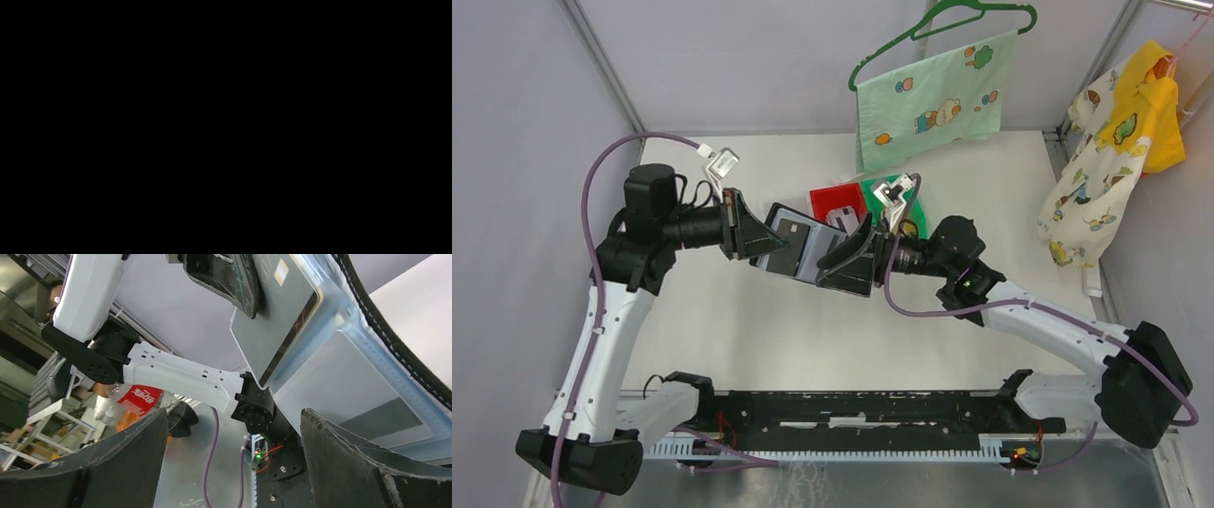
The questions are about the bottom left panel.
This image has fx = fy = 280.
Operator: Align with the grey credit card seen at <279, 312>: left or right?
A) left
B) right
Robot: B
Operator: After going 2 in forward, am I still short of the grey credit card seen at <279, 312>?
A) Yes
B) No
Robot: B
